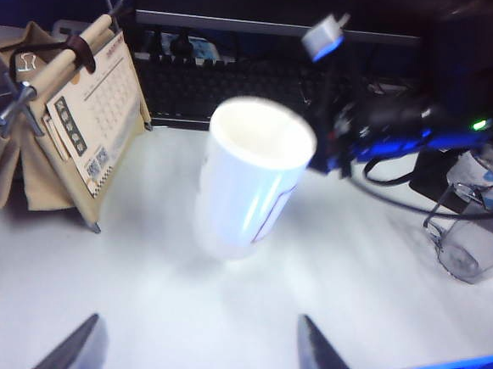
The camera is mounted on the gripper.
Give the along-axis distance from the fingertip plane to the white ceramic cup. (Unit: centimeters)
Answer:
Approximately 16.6 cm.
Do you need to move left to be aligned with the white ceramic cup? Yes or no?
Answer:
No.
